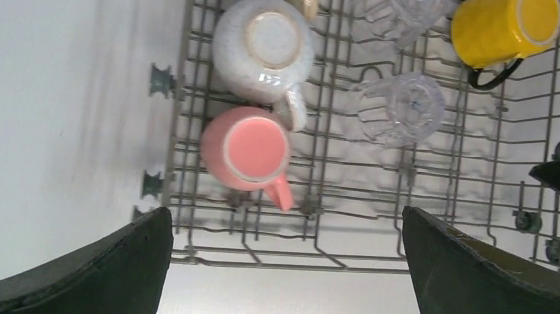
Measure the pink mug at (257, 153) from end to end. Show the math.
Real size ~ 8.1 cm
Endpoints: (204, 131), (287, 166)
Size in pixels = sqrt((287 - 204)**2 + (166 - 131)**2) = 90 px
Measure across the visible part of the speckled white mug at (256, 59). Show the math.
Real size ~ 9.1 cm
Endpoints: (211, 54), (311, 67)
Size in pixels = sqrt((311 - 211)**2 + (67 - 54)**2) = 101 px
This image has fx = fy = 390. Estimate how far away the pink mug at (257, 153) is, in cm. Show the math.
Distance = focal length * real size / size in pixels = 390 * 8.1 / 90 = 35.1 cm
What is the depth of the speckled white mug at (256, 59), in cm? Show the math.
Distance = focal length * real size / size in pixels = 390 * 9.1 / 101 = 35.1 cm
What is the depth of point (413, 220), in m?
0.14
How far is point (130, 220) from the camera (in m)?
0.40
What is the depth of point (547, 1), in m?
0.42
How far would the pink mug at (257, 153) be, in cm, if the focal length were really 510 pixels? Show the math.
Distance = focal length * real size / size in pixels = 510 * 8.1 / 90 = 45.9 cm
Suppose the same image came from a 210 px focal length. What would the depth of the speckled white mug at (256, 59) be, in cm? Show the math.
Distance = focal length * real size / size in pixels = 210 * 9.1 / 101 = 18.9 cm
